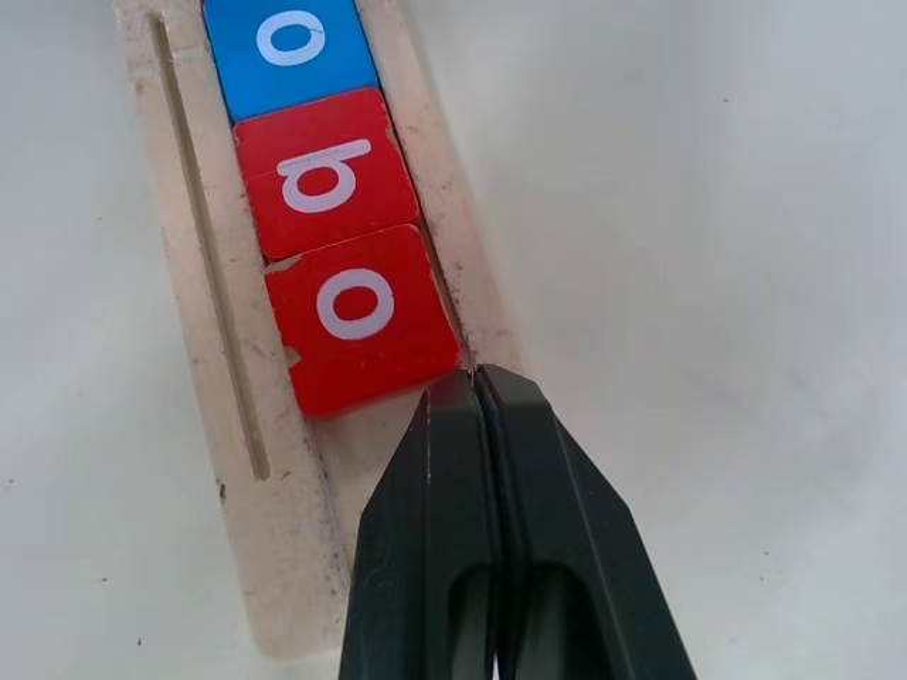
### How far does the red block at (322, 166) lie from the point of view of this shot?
11.0 centimeters

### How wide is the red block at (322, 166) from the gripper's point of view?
3.1 centimeters

